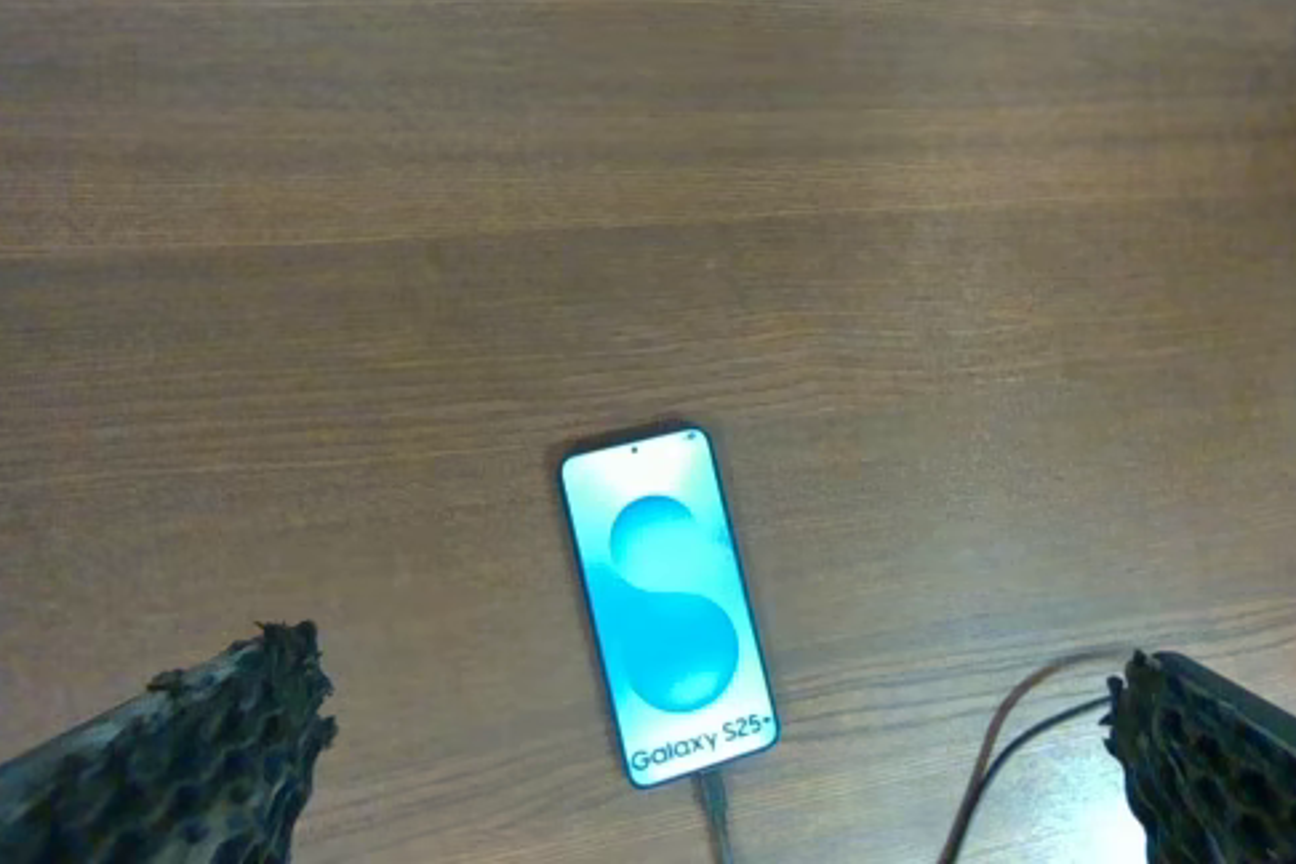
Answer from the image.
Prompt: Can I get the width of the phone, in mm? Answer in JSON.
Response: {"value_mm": 73}

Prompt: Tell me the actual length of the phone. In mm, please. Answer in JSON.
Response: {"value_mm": 159}

